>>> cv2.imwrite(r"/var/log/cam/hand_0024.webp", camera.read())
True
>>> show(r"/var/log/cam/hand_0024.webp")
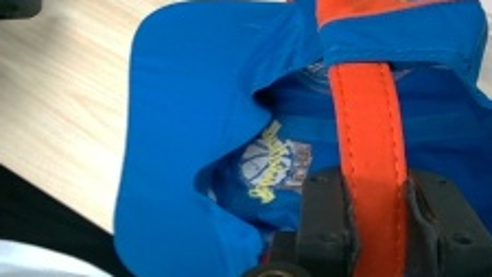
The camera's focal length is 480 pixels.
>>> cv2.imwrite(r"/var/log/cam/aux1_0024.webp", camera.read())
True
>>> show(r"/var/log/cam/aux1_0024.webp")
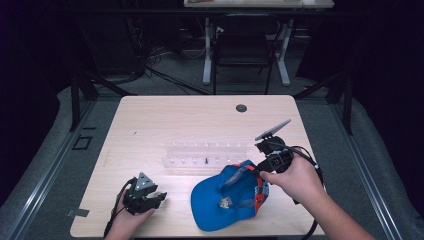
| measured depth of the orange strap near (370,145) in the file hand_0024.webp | 11.1 centimetres. |
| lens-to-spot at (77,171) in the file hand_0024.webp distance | 34.1 centimetres. |
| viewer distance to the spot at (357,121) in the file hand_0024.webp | 11.5 centimetres. |
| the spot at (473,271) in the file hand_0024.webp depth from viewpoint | 6.9 centimetres. |
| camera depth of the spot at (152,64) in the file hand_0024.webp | 30.3 centimetres. |
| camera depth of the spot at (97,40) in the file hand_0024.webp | 34.4 centimetres. |
